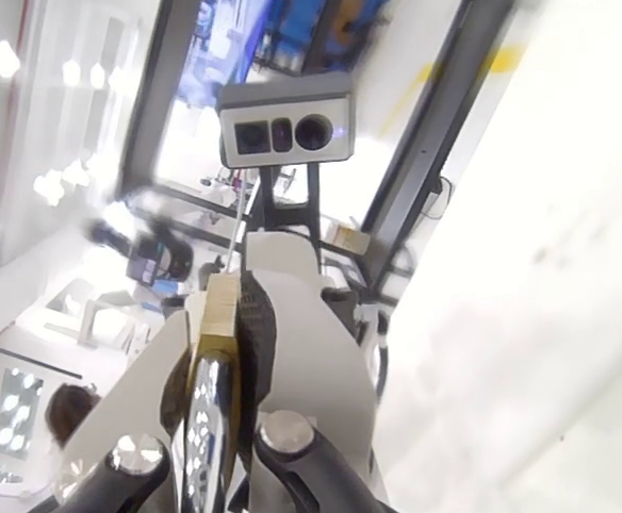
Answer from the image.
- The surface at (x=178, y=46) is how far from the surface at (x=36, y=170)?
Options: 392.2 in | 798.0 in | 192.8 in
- 192.8 in
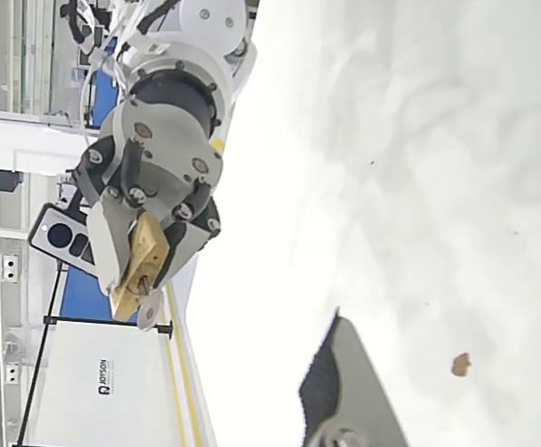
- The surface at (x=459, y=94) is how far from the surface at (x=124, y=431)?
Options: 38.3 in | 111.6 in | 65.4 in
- 111.6 in
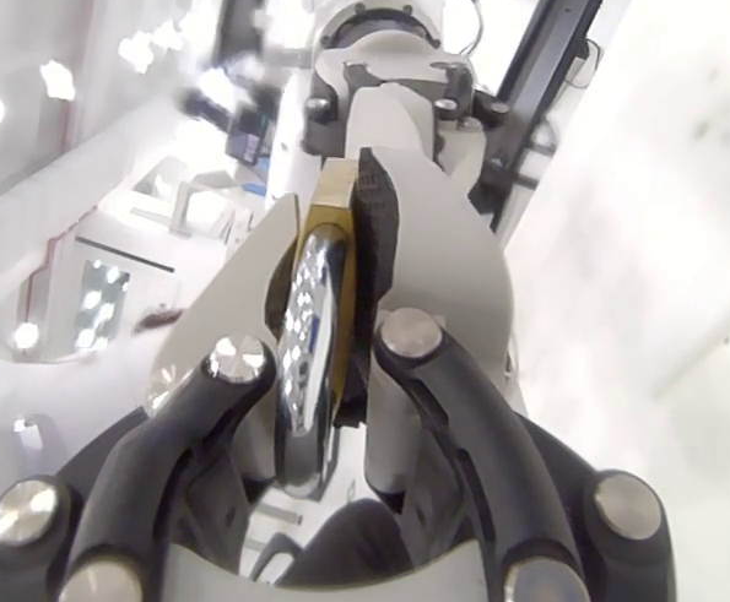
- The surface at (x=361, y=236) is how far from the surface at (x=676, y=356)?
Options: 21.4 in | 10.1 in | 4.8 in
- 10.1 in
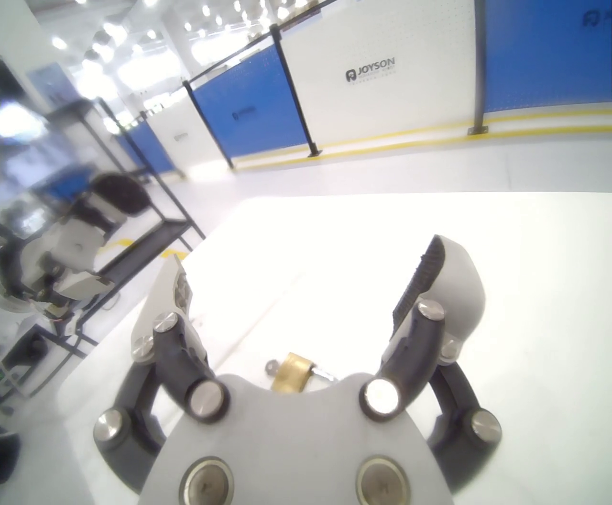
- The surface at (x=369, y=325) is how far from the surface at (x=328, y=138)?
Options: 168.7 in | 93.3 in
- 93.3 in
